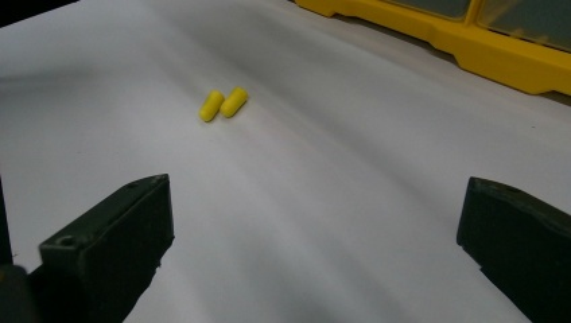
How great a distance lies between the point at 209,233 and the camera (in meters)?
0.160

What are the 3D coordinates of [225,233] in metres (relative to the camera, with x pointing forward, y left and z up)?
(0.159, 0.032, -0.039)

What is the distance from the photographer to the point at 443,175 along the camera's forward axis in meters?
0.163

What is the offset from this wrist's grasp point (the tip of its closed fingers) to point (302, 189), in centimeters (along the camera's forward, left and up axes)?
(5.8, -0.1, -1.0)

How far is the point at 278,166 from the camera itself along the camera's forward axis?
0.604 feet

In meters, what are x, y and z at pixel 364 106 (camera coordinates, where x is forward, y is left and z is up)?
(0.208, -0.056, 0.039)

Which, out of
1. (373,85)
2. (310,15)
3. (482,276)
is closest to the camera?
(482,276)

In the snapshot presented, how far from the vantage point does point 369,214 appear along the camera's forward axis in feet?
0.506

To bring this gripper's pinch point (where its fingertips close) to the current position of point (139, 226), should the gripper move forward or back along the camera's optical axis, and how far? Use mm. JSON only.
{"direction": "back", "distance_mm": 40}

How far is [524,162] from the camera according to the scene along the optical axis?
161mm

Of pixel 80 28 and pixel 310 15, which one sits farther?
pixel 80 28

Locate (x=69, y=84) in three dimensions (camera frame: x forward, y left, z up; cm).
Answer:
(29.0, 21.6, 7.7)

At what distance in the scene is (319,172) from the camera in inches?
6.93

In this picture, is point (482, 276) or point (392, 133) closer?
point (482, 276)

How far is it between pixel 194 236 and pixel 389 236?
10.3 cm

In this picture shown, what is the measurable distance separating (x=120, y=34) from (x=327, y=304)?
379 mm

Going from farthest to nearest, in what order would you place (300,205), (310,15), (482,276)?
1. (310,15)
2. (300,205)
3. (482,276)

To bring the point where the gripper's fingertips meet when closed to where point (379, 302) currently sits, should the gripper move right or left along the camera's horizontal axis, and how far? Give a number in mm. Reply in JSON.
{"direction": "right", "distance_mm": 32}

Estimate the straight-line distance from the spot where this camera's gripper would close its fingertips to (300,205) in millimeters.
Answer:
54

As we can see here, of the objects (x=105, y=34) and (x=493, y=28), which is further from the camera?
(x=105, y=34)

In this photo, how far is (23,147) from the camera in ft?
0.767

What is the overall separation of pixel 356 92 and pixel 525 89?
108mm

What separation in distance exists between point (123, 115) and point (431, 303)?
251mm

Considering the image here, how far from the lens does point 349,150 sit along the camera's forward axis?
18.5cm

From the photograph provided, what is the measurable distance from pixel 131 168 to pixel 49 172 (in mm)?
66

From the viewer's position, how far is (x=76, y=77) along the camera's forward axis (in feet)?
0.972
